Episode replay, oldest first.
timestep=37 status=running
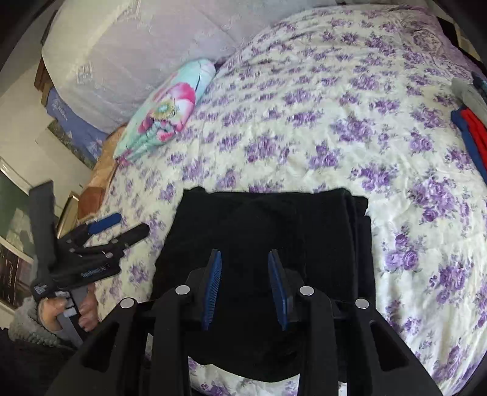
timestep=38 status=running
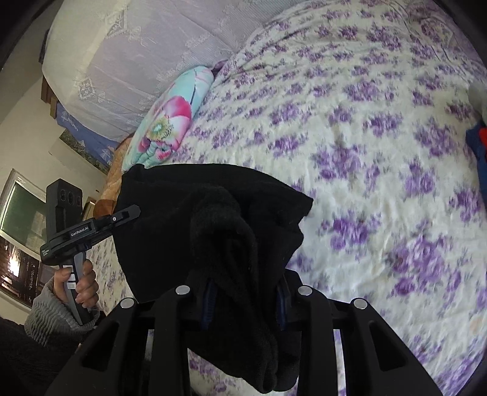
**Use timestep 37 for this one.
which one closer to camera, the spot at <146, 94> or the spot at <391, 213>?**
spot at <391, 213>

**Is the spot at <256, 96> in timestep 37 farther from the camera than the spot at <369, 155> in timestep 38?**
Yes

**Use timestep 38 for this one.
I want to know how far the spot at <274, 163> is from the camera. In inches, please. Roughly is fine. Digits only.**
11

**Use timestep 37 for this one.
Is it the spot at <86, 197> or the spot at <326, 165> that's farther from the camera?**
spot at <86, 197>

